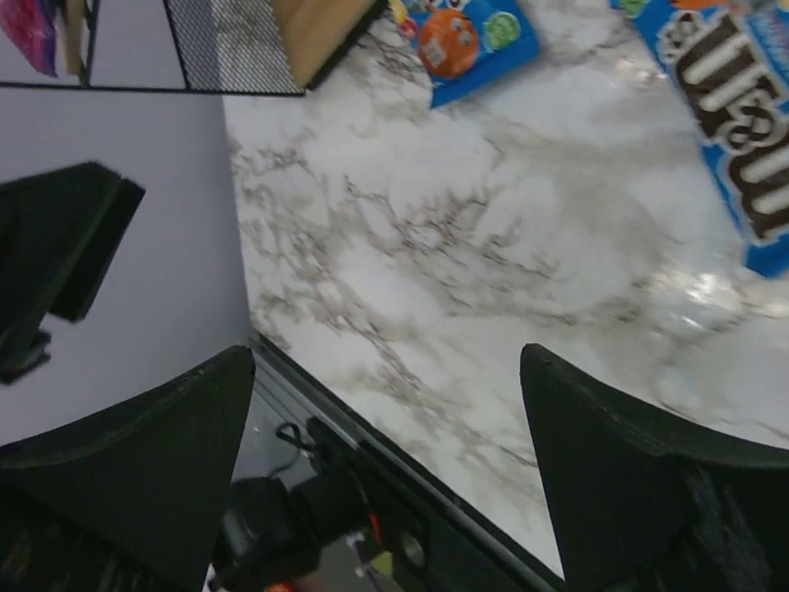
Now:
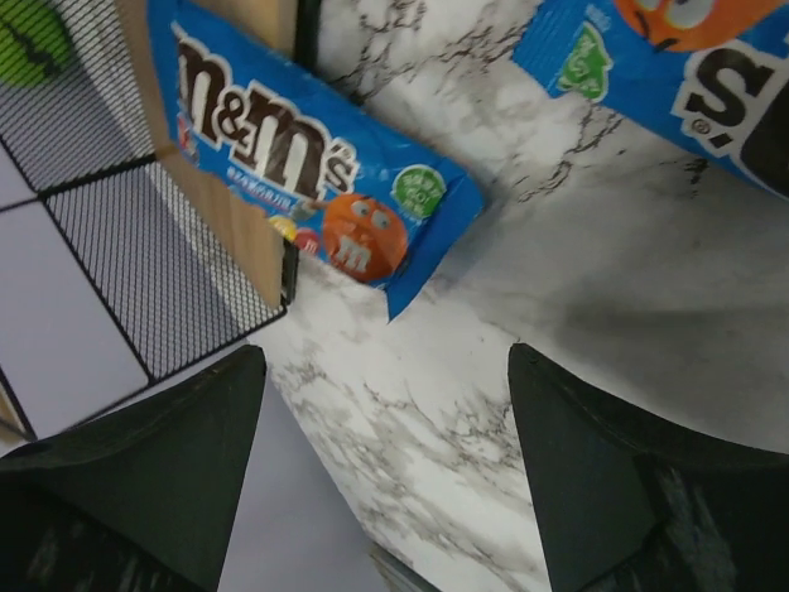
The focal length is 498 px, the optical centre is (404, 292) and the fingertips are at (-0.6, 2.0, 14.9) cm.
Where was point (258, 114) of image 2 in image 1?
out of view
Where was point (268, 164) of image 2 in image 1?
out of view
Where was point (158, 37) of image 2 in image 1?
out of view
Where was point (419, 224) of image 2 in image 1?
[489, 52]
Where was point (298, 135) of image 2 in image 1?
out of view
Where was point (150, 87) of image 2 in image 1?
out of view
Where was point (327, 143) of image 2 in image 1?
out of view
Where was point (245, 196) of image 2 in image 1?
out of view
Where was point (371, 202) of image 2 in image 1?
[467, 23]
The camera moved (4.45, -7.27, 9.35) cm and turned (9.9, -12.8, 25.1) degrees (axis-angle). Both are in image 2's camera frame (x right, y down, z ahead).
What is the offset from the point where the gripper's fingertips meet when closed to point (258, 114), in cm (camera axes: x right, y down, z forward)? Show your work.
In image 1: out of view, so can't triangulate
Depth ≈ 15.5 cm
Right of the camera = (x − centre x) × depth / focal length = (258 − 404) × 15.5 / 498 = -4.5 cm
Down from the camera = (y − centre y) × depth / focal length = (114 − 292) × 15.5 / 498 = -5.5 cm
From the fingertips = (right, down, depth) − fingertips = (-4.5, -5.5, 15.5) − (-0.6, 2.0, 14.9) = (-3.9, -7.5, 0.6) cm
Between the fingers? no
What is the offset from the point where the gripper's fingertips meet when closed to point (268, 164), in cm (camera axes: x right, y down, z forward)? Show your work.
In image 1: out of view, so can't triangulate
Depth ≈ 16.2 cm
Right of the camera = (x − centre x) × depth / focal length = (268 − 404) × 16.2 / 498 = -4.4 cm
Down from the camera = (y − centre y) × depth / focal length = (164 − 292) × 16.2 / 498 = -4.2 cm
From the fingertips = (right, down, depth) − fingertips = (-4.4, -4.2, 16.2) − (-0.6, 2.0, 14.9) = (-3.8, -6.2, 1.3) cm
Between the fingers? no
